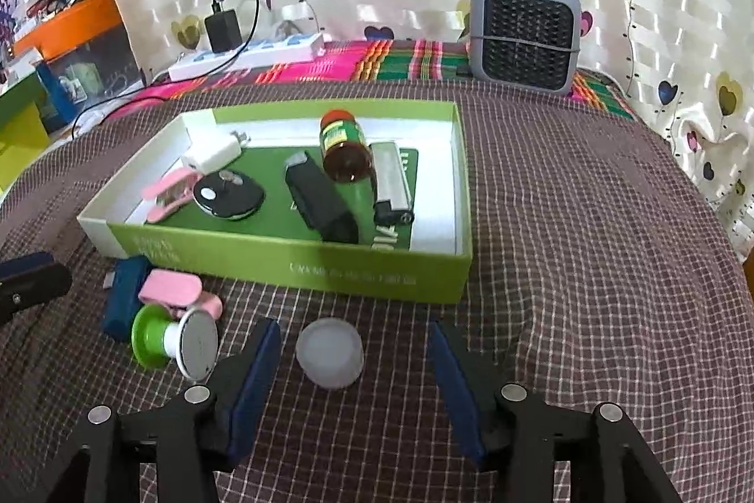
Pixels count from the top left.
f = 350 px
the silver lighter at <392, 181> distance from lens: 21 centimeters
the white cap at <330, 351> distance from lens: 13 centimeters
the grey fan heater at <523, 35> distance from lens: 27 centimeters
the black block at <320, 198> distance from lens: 18 centimeters
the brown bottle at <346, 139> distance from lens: 21 centimeters
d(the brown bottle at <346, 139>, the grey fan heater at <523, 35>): 23 centimeters
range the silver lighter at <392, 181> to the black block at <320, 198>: 5 centimeters
